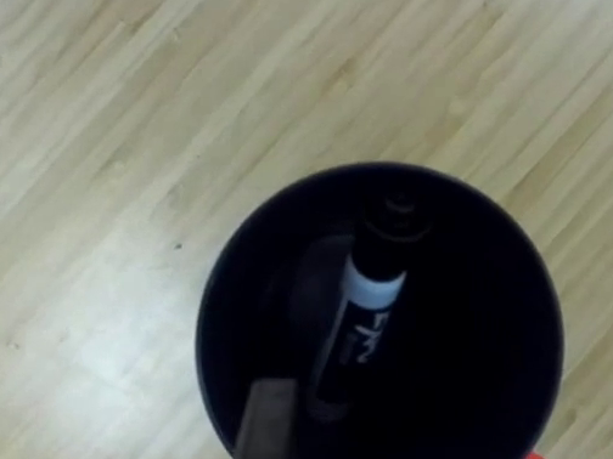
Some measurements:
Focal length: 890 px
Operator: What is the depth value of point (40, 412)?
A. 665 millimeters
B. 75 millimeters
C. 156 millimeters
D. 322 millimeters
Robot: D
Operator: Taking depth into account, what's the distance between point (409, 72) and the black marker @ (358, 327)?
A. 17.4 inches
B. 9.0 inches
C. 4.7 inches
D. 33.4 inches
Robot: C
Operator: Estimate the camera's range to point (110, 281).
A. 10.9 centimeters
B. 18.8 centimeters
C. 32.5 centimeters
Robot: C
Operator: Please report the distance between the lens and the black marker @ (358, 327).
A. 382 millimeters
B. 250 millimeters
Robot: B
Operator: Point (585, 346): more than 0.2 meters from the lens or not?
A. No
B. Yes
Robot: B
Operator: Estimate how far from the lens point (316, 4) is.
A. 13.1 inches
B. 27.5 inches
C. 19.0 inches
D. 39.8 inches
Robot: A
